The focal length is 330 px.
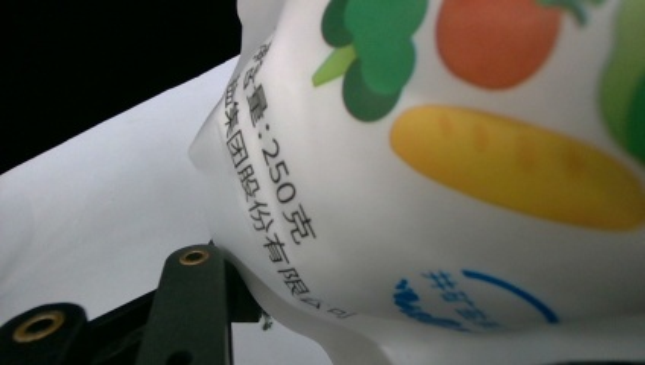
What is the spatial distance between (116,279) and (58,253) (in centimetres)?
6.4

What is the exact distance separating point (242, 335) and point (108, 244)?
125 mm

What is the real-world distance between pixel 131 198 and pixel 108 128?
14.2cm

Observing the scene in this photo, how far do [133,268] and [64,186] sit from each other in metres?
0.145

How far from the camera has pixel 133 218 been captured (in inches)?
8.86

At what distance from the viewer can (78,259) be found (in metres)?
0.209

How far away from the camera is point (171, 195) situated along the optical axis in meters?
0.233

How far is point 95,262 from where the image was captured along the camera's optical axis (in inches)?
8.01

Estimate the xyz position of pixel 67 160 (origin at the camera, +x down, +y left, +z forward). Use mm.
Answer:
(-20, 239, 308)

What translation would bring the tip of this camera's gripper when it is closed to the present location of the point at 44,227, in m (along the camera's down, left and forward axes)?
(0.027, 0.213, 0.129)

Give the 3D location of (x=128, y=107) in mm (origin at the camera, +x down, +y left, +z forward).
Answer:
(-85, 220, 375)

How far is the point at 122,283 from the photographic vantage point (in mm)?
186

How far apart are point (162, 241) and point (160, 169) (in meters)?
0.079

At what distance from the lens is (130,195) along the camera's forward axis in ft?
0.805

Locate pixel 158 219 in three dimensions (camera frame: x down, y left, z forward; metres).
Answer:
(0.025, 0.108, 0.218)

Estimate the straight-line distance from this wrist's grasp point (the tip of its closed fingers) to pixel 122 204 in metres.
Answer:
0.200

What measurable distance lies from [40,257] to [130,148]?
0.114 m

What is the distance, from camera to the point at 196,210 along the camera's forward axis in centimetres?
21.6

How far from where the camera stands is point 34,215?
0.257 meters

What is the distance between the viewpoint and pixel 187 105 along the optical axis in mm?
333
